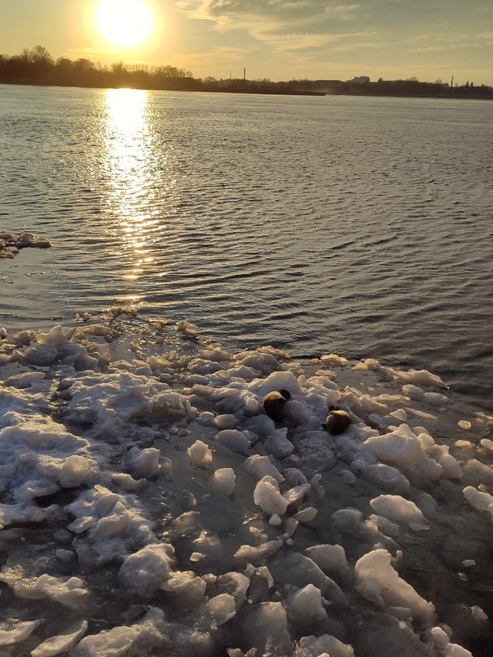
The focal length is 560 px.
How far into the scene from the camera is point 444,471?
6890mm

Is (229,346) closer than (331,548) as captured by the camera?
No

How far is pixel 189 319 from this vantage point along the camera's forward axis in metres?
11.5

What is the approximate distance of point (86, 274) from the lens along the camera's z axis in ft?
46.3

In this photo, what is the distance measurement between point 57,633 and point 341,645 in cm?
229

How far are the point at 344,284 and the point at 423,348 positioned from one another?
3827 millimetres

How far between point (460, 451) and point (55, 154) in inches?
1386

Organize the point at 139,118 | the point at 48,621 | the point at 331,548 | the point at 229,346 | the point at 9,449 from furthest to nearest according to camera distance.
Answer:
the point at 139,118, the point at 229,346, the point at 9,449, the point at 331,548, the point at 48,621

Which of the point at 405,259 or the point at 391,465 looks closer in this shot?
the point at 391,465

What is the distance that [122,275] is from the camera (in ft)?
46.4

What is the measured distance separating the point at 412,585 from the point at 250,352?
207 inches

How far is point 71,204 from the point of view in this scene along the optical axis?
73.0 feet

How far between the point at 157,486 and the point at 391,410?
368cm

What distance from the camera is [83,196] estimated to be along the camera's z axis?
2395cm

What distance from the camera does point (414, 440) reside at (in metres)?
6.99

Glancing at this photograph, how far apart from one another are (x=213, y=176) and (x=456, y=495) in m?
25.8

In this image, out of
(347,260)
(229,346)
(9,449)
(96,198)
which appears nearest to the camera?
(9,449)

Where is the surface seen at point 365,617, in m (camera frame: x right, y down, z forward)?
(1.05, 2.54, 4.91)

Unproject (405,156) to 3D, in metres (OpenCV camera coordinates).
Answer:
(11.59, -12.58, 40.50)

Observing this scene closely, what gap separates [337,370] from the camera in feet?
31.6

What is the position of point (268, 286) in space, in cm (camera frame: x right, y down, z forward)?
(55, -101, 1356)

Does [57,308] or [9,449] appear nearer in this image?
[9,449]

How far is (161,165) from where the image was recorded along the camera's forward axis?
3370 centimetres
